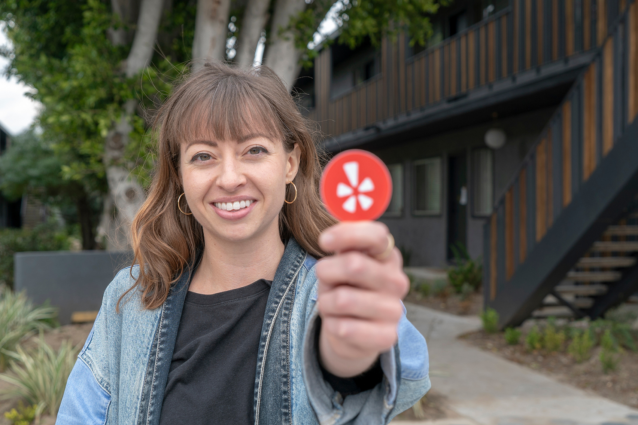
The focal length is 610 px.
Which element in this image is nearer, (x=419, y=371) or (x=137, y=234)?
(x=419, y=371)

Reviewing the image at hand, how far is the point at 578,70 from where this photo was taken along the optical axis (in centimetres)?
772

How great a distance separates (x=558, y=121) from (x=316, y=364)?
570 cm

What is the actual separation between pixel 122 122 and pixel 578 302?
18.3 ft

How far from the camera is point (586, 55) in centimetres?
761

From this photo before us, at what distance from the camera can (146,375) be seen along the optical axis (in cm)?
147

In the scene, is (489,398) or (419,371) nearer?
(419,371)

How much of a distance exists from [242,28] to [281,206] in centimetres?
405

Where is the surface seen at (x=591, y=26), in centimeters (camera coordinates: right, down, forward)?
(344, -236, 776)

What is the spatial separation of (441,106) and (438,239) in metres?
3.84

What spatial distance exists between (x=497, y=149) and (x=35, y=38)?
312 inches

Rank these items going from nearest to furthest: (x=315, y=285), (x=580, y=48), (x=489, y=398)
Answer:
(x=315, y=285) → (x=489, y=398) → (x=580, y=48)

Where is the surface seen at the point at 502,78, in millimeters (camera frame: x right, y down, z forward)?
(2689, -1959, 8981)

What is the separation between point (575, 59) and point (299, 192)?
716 cm

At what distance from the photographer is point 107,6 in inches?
241

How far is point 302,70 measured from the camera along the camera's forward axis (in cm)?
1688

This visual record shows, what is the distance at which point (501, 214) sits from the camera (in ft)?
23.0

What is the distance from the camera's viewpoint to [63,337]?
6107mm

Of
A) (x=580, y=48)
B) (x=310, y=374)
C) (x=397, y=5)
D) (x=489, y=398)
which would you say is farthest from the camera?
(x=580, y=48)

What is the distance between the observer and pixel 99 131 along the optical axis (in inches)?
213

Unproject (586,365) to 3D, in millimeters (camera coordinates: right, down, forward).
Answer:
(2471, 1417, 5647)

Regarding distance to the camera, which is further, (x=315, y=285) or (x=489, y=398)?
(x=489, y=398)

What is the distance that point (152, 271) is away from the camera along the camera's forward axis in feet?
5.28
